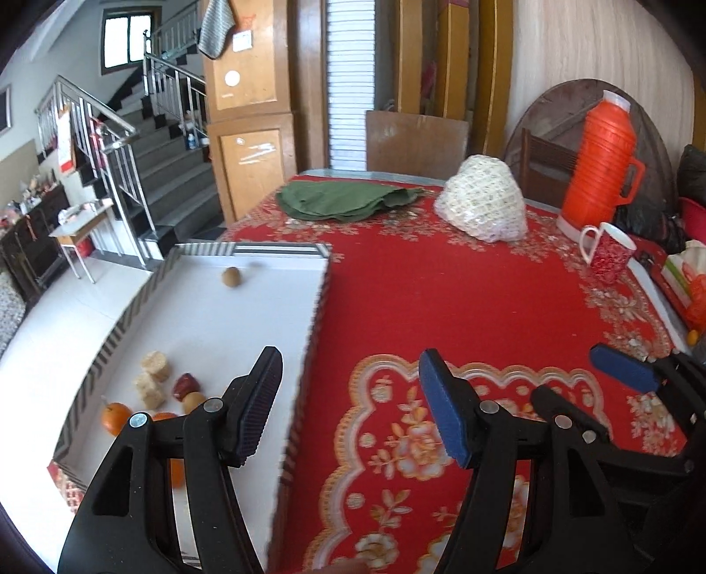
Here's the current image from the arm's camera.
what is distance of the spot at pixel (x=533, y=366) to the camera 22.4 cm
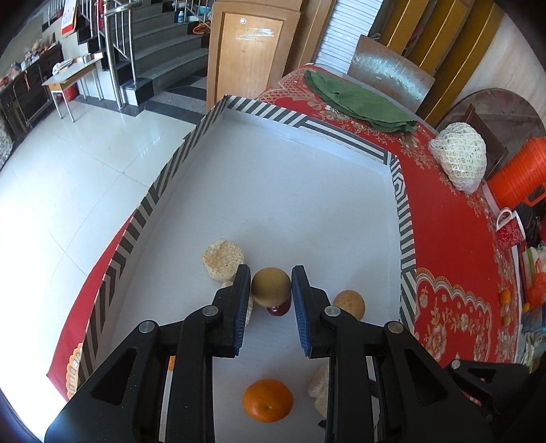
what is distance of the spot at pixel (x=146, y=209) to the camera 13.4 cm
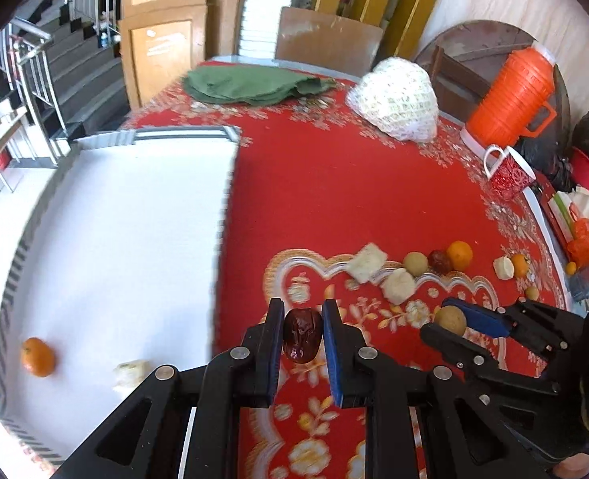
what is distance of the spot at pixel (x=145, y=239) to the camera 19.0 cm
